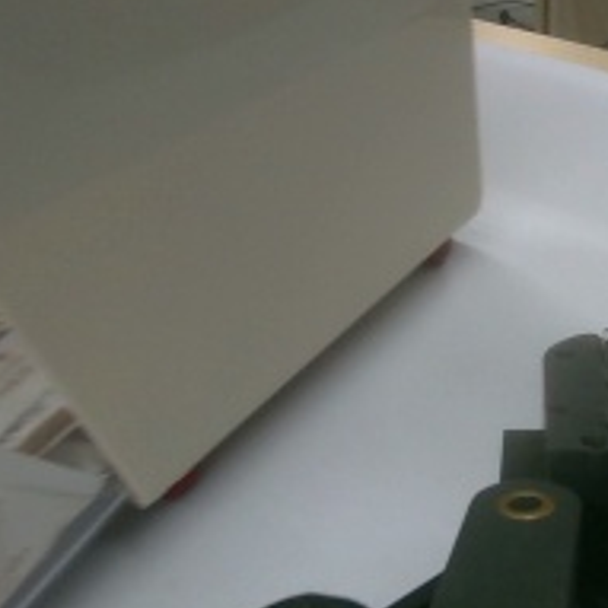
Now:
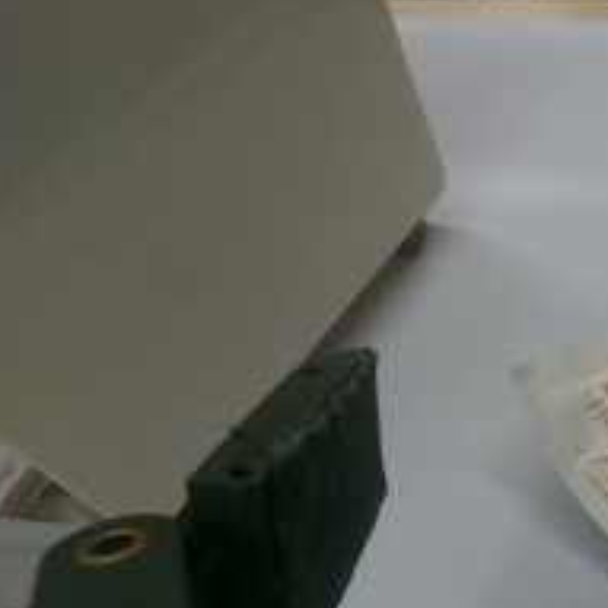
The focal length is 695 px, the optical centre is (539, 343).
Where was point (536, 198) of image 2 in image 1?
[557, 237]
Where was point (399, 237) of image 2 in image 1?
[428, 249]
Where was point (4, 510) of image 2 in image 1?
[27, 447]
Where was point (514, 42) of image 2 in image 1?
[550, 83]
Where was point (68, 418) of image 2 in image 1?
[112, 369]
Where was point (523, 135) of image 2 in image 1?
[551, 174]
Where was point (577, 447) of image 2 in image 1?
hidden
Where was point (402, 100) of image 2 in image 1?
[463, 123]
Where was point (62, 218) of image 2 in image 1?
[156, 176]
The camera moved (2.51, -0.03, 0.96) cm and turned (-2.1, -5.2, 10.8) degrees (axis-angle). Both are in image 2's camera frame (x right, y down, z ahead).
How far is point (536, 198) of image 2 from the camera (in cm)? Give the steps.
Same point in image 1: (557, 237)
Lens distortion: small
Without the rotation = (557, 237) rotated by (2.1, 5.2, -10.8) degrees = (597, 203)
Shift in x = 597 - 536 = 61 px
Pixels from centre = 597 - 539 = 58 px
Depth = (focal length · move right - pixels from centre · move ahead) / shift = (695 · 2.51 - 58 · 0.96) / 61 = (1744.45 - 55.68) / 61 = 1688.77 / 61 = 27.7 cm
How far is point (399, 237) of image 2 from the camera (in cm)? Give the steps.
Same point in image 1: (428, 249)
Lens distortion: small
Without the rotation = (428, 249) rotated by (2.1, 5.2, -10.8) degrees = (473, 241)
Shift in x = 473 - 399 = 74 px
Pixels from centre = 473 - 539 = -66 px
Depth = (focal length · move right - pixels from centre · move ahead) / shift = (695 · 2.51 - (-66) · 0.96) / 74 = (1744.45 - (-63.36)) / 74 = 1807.81 / 74 = 24.4 cm
